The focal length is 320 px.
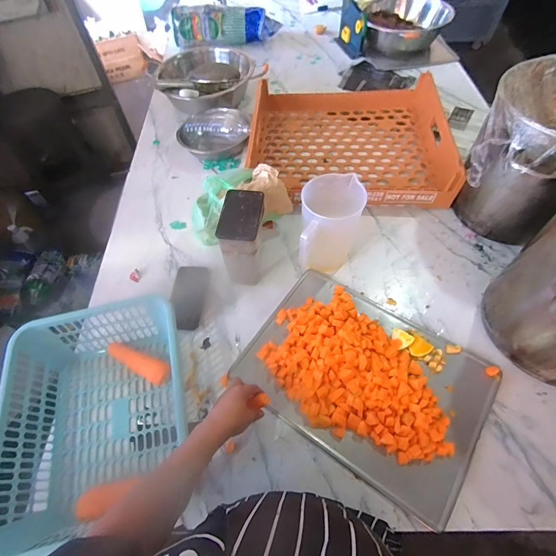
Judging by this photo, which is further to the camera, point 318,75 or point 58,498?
point 318,75

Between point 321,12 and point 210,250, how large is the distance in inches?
60.34

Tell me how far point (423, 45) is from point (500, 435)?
1440mm

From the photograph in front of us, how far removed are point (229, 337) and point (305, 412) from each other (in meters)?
0.23

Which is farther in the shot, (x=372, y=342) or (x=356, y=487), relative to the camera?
(x=372, y=342)

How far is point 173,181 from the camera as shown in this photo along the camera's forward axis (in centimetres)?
101.1

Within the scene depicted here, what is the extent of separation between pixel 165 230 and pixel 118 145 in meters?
1.56

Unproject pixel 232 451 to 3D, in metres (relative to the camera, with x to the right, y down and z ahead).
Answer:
(-0.087, 0.326, 0.591)

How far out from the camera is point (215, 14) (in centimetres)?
142.2

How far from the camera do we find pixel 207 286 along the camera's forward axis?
0.81 metres

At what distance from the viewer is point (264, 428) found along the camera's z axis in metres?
0.62

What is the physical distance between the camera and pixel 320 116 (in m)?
1.15

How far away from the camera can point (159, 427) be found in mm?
618

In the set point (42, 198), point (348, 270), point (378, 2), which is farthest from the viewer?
point (42, 198)

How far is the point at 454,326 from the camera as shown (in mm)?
731

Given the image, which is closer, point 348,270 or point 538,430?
point 538,430

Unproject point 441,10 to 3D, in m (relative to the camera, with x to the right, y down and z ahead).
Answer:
(0.638, -1.050, 1.350)

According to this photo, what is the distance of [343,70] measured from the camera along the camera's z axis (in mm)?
1323

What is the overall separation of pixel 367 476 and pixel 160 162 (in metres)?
1.04

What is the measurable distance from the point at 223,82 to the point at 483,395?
124.2 centimetres

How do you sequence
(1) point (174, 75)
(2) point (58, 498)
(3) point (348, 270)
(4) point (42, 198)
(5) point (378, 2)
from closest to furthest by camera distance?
(2) point (58, 498), (3) point (348, 270), (1) point (174, 75), (5) point (378, 2), (4) point (42, 198)

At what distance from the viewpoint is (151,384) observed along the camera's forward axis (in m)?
0.66

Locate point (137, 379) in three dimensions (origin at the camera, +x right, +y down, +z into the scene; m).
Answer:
(-0.303, 0.219, 0.666)
